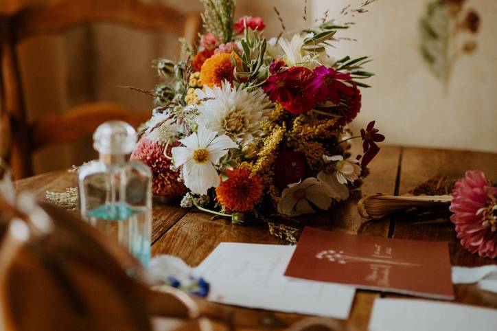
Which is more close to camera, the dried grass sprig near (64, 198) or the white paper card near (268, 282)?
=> the white paper card
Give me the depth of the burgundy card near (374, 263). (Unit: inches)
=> approximately 35.8 inches
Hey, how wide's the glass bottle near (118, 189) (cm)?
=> approximately 7.1 centimetres
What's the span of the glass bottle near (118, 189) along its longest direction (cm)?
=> approximately 14.0 centimetres
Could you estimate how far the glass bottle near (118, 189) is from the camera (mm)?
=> approximately 843 millimetres
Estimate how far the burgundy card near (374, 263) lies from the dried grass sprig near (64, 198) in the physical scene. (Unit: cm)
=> approximately 40.0 centimetres
